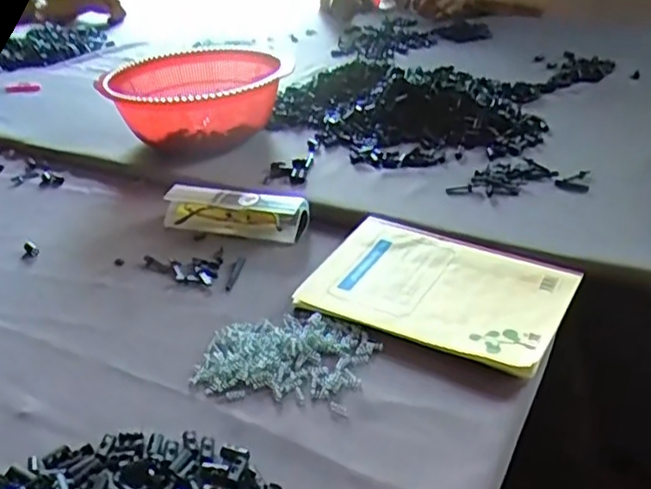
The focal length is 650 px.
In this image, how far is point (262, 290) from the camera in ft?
1.949

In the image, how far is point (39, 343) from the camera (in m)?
0.555

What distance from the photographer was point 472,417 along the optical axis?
0.444 metres

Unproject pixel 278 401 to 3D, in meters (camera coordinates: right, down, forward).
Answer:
(-0.034, 0.114, 0.472)

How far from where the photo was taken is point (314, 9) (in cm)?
149.1

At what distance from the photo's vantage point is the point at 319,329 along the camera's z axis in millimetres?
528

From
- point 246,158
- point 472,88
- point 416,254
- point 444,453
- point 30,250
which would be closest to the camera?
point 444,453

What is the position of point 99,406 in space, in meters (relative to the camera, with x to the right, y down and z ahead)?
(-0.167, 0.120, 0.482)

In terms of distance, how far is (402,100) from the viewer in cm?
85.8

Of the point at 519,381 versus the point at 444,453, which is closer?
the point at 444,453

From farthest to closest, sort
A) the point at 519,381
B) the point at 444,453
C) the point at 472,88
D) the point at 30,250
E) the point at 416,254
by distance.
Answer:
the point at 472,88 → the point at 30,250 → the point at 416,254 → the point at 519,381 → the point at 444,453

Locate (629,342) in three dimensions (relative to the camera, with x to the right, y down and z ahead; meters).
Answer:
(0.268, 0.086, 0.575)

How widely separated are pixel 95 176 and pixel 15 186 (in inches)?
3.96

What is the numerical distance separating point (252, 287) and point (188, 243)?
0.389 feet

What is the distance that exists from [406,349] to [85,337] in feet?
0.904

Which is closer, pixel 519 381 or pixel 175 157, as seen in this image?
pixel 519 381

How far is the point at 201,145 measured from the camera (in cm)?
80.4

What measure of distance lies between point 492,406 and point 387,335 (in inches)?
3.93

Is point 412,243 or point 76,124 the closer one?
point 412,243

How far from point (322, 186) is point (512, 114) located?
0.291 metres

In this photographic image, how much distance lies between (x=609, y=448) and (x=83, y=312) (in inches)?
21.67

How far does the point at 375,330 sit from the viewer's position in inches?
20.59

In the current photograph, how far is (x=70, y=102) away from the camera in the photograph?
1.089 metres
